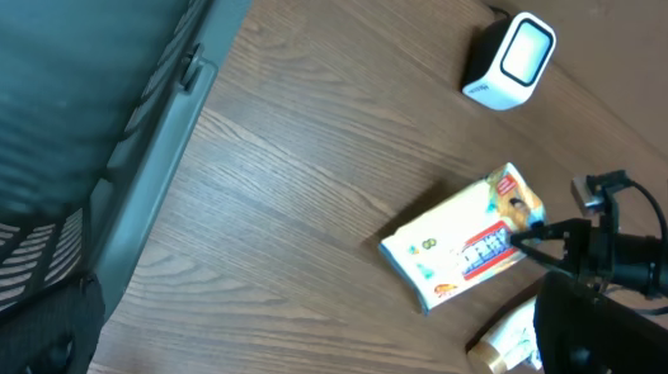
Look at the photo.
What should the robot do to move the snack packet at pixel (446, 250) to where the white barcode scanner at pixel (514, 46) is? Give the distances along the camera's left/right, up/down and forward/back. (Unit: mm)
Right 113 millimeters, up 273 millimeters, forward 51 millimeters.

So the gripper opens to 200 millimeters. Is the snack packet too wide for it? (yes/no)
No.

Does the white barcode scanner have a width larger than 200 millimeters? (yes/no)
No.

